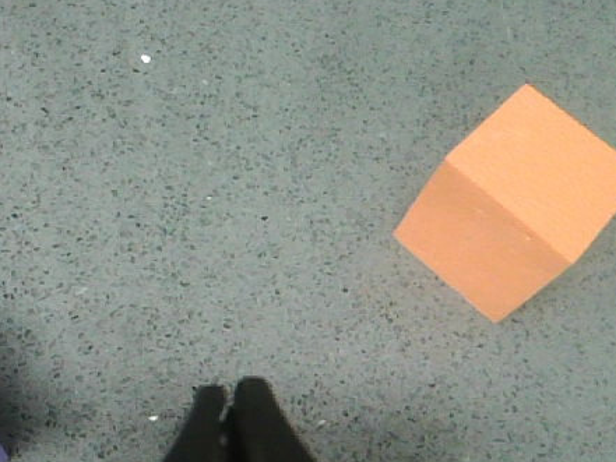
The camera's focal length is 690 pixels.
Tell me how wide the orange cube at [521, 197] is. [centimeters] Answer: 5.9 cm
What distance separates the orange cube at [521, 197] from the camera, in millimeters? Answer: 261 mm
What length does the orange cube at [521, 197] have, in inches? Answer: 3.3 in
